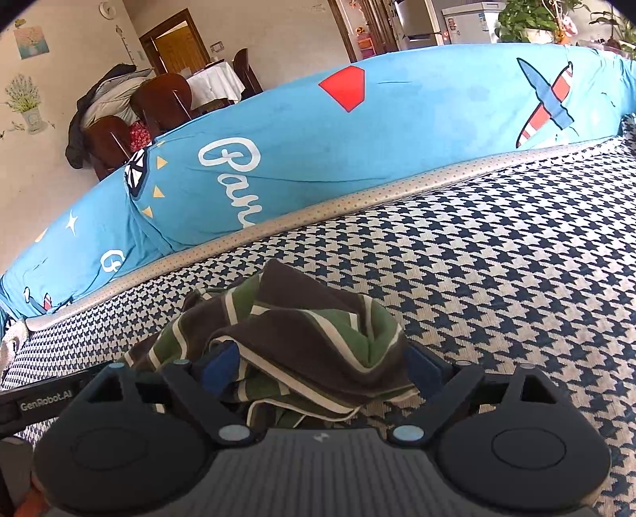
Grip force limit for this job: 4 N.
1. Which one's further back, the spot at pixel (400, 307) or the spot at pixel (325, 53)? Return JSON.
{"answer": "spot at pixel (325, 53)"}
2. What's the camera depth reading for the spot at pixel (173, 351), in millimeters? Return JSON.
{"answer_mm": 193}
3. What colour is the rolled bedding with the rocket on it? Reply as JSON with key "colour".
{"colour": "blue"}
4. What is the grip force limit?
4 N
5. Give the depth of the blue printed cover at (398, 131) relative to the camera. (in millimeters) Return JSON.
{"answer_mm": 334}
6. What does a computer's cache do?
It keeps frequently used data close at hand so it can be accessed faster.
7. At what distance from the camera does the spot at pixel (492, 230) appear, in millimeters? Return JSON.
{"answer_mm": 258}
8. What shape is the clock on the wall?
Round
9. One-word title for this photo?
Bedding
